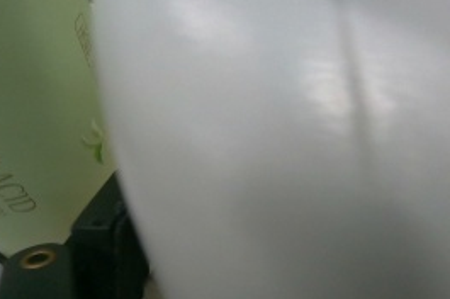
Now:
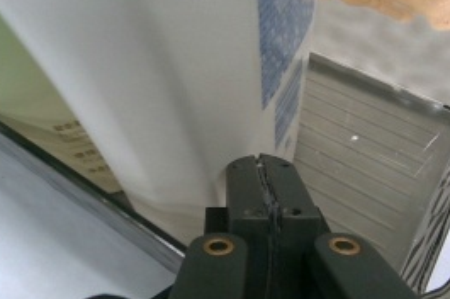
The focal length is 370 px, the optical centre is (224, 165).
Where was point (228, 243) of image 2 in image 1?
on the gripper
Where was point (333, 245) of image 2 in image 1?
on the gripper
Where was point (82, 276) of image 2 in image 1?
out of view
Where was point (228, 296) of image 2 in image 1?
on the gripper
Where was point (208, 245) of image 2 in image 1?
on the gripper
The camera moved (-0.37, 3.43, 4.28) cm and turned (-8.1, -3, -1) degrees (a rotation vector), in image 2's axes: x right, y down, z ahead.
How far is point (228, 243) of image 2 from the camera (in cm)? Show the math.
Same point in image 1: it moves with the camera, so can't triangulate
Estimated depth ~ 7.3 cm
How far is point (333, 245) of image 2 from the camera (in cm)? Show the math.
Same point in image 1: it moves with the camera, so can't triangulate
Estimated depth ~ 7.2 cm
